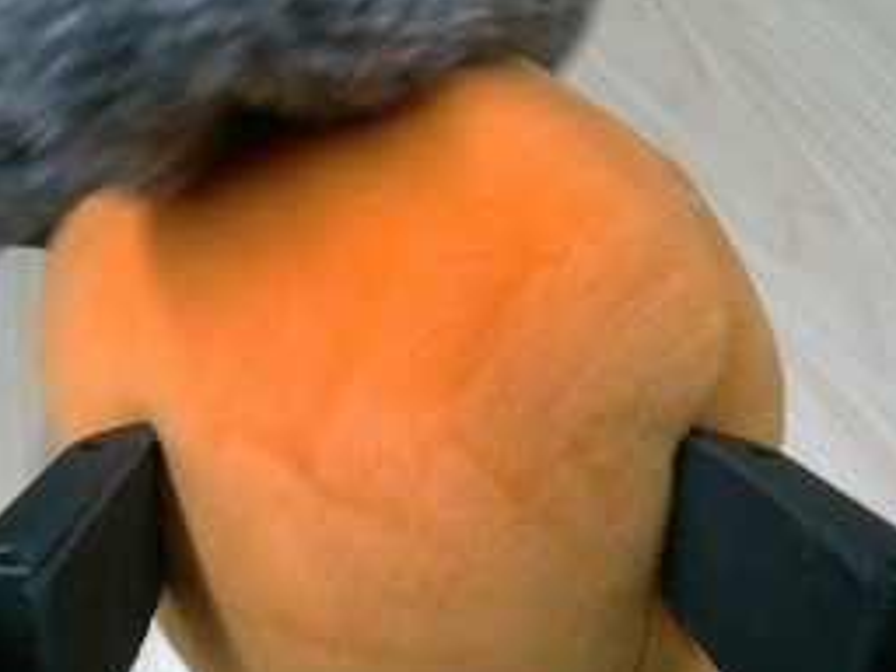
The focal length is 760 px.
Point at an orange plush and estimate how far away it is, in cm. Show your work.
Location: (425, 323)
Endpoints: (169, 553), (772, 348)
Span in pixels = √((772 - 169)² + (553 - 348)²) = 637 px
Physical span ≈ 7.9 cm
Distance from the camera = focal length × physical span / span in pixels = 760 × 7.9 / 637 = 9.4 cm
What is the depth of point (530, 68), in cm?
9.6
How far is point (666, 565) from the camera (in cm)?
9.0
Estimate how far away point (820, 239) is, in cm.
21.9
